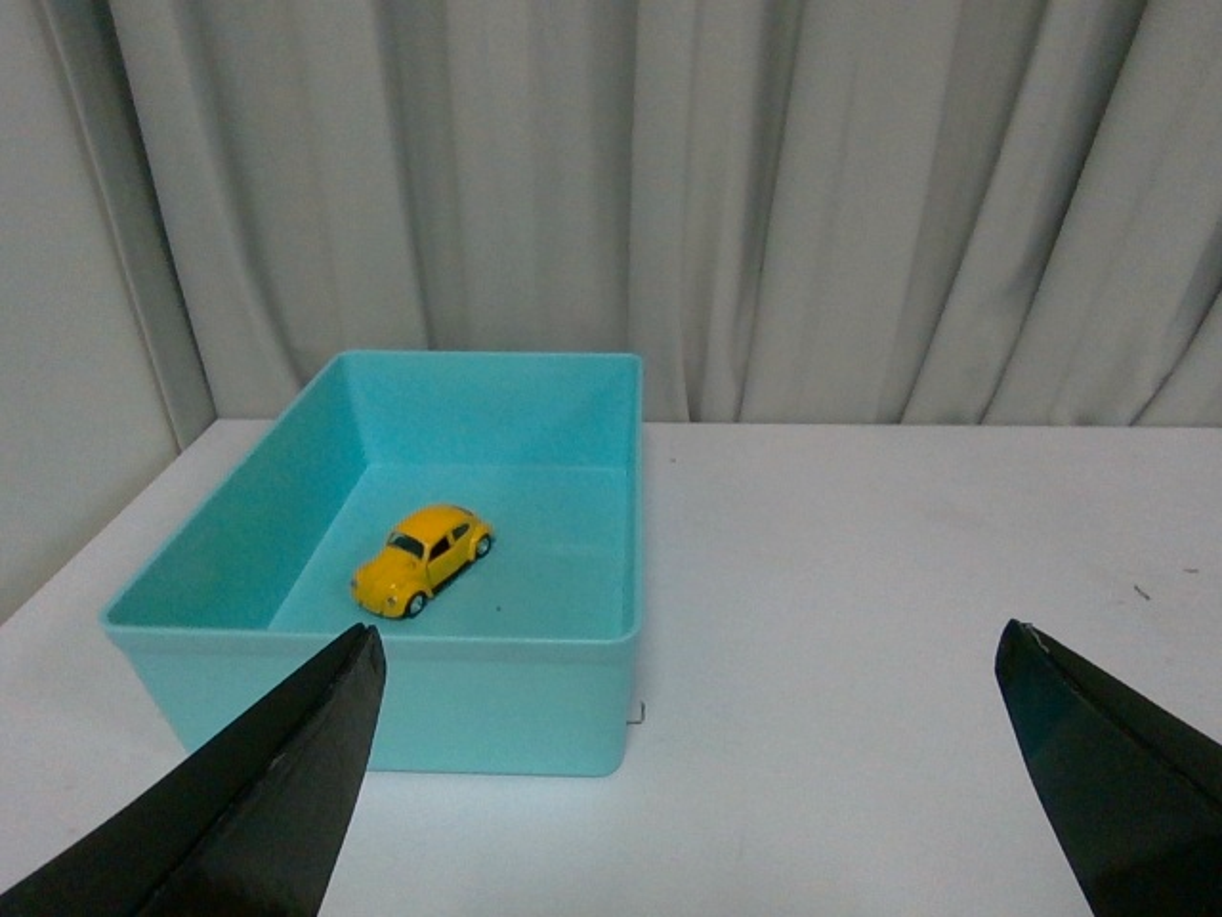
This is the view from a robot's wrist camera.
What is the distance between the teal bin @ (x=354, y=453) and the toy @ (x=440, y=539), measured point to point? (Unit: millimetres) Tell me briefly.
172 millimeters or so.
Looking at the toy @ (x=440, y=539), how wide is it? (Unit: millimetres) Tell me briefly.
The toy @ (x=440, y=539): about 46 millimeters.
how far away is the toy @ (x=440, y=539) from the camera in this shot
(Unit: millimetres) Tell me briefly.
465 millimeters or so.
